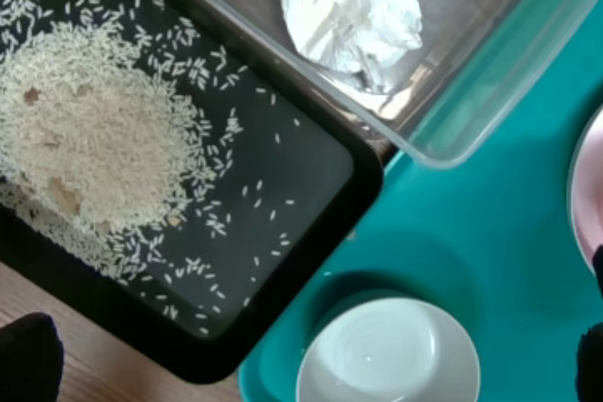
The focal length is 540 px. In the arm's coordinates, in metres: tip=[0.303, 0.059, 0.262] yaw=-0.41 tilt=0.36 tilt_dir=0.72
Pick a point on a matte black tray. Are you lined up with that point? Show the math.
Matte black tray: at (296, 160)
Spot straight below the gripper: (256, 152)
Gap right in the picture ≈ 0.027 m
Gap up in the picture ≈ -0.006 m
Picture right, in the arm's axes = (cos(yaw), sin(yaw)) = (cos(-0.41), sin(-0.41)) = (0.917, -0.399)
Picture up, in the arm's axes = (-sin(yaw), cos(yaw)) = (0.399, 0.917)
Move = gap right × picture right + gap up × picture up = 0.027 × (0.917, -0.399) + (-0.006) × (0.399, 0.917) = (0.022, -0.016) m
Target = tip + move = (0.303, 0.059) + (0.022, -0.016) = (0.325, 0.043) m
Distance to move = √(0.022² + (-0.016)²) = 0.027 m
Lined up (within 0.02 m)? 0.027 ≥ 0.02, so no
